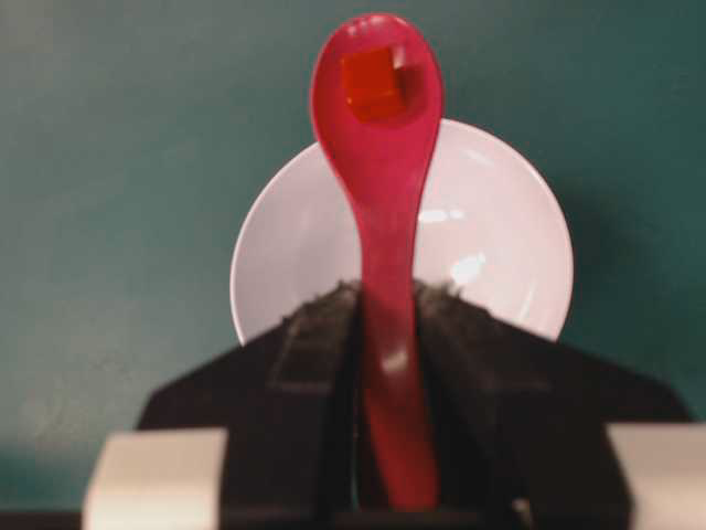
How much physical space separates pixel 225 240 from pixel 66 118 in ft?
0.488

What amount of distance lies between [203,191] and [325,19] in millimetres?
131

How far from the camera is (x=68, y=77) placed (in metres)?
0.468

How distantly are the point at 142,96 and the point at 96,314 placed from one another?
0.468 feet

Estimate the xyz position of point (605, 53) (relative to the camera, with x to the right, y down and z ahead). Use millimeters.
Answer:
(139, -121, 387)

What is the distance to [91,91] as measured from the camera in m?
0.460

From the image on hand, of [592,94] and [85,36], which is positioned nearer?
[592,94]

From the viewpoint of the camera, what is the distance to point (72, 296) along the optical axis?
1.339ft

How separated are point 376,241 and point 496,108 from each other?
0.852ft

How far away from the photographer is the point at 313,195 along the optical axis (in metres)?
0.346

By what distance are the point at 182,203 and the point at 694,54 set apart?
290 millimetres

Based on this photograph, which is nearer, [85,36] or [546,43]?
[546,43]

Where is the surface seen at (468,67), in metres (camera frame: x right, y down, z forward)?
(0.067, -0.117, 0.402)

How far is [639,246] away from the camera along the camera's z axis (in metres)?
0.346

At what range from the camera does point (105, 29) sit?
477mm

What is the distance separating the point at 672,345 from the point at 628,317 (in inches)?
0.89

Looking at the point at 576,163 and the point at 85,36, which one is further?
the point at 85,36

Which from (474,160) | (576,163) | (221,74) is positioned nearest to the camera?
(474,160)

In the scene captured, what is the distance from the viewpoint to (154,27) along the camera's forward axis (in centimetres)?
46.8

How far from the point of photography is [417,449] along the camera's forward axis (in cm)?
13.7

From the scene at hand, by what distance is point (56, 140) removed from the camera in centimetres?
45.1

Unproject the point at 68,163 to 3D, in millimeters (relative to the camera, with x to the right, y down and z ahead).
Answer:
(-173, -70, 442)

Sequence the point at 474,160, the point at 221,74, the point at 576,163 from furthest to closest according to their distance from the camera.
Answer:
the point at 221,74
the point at 576,163
the point at 474,160
